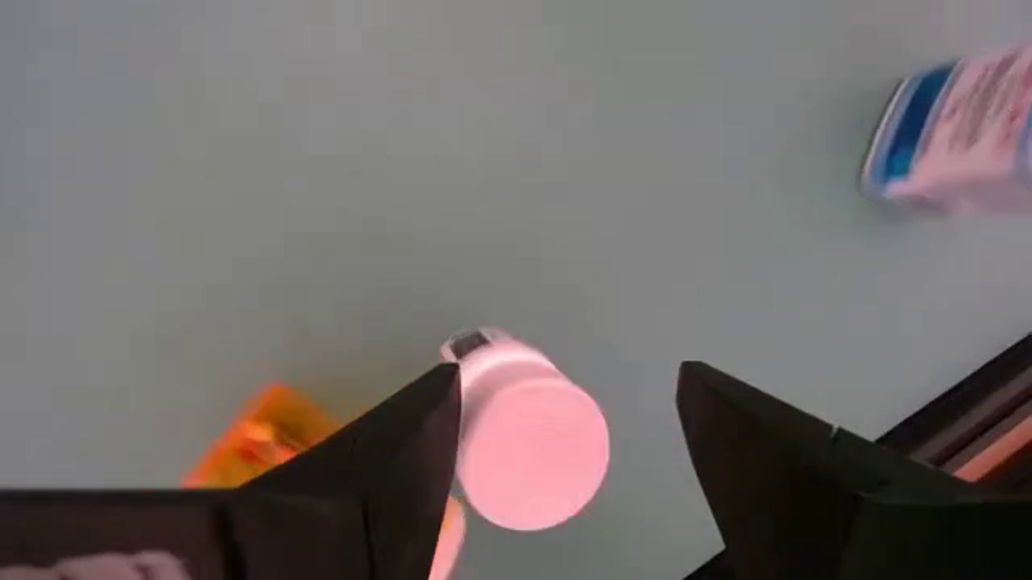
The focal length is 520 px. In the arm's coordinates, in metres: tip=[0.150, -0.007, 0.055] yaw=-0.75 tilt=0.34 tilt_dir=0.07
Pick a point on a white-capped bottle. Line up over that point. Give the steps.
White-capped bottle: at (529, 443)
Where the gripper would land: (557, 369)
Offset right in the picture ≈ -0.008 m
Offset up in the picture ≈ -0.015 m
Picture right, in the arm's axes = (cos(yaw), sin(yaw)) = (cos(-0.75), sin(-0.75)) = (0.732, -0.682)
Picture up, in the arm's axes = (-sin(yaw), cos(yaw)) = (0.682, 0.732)
Move = offset right * picture right + offset up * picture up = -0.008 * (0.732, -0.682) + (-0.015) * (0.682, 0.732) = (-0.016, -0.006) m
Target = tip + move = (0.150, -0.007) + (-0.016, -0.006) = (0.134, -0.013) m
Length of the move = sqrt((-0.016)^2 + (-0.006)^2) = 0.017 m
Lined up already (within 0.02 m)? 0.017 < 0.02, so yes
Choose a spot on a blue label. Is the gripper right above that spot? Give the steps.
Blue label: at (952, 120)
Where the gripper would land: (557, 369)
Offset right in the picture ≈ 0.152 m
Offset up in the picture ≈ 0.070 m
Picture right, in the arm's axes = (cos(yaw), sin(yaw)) = (cos(-0.75), sin(-0.75)) = (0.732, -0.682)
Picture up, in the arm's axes = (-sin(yaw), cos(yaw)) = (0.682, 0.732)
Move = offset right * picture right + offset up * picture up = 0.152 * (0.732, -0.682) + 0.070 * (0.682, 0.732) = (0.159, -0.052) m
Target = tip + move = (0.150, -0.007) + (0.159, -0.052) = (0.309, -0.059) m
Length of the move = sqrt(0.159^2 + (-0.052)^2) = 0.167 m
Lined up (within 0.02 m)? 0.167 >= 0.02, so no
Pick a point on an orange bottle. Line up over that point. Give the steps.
Orange bottle: at (258, 435)
Where the gripper would land: (557, 369)
Offset right in the picture ≈ -0.077 m
Offset up in the picture ≈ -0.032 m
Picture right, in the arm's axes = (cos(yaw), sin(yaw)) = (cos(-0.75), sin(-0.75)) = (0.732, -0.682)
Picture up, in the arm's axes = (-sin(yaw), cos(yaw)) = (0.682, 0.732)
Move = offset right * picture right + offset up * picture up = -0.077 * (0.732, -0.682) + (-0.032) * (0.682, 0.732) = (-0.078, 0.029) m
Target = tip + move = (0.150, -0.007) + (-0.078, 0.029) = (0.072, 0.022) m
Length of the move = sqrt((-0.078)^2 + 0.029^2) = 0.083 m
Lined up already (within 0.02 m)? 0.083 >= 0.02, so no
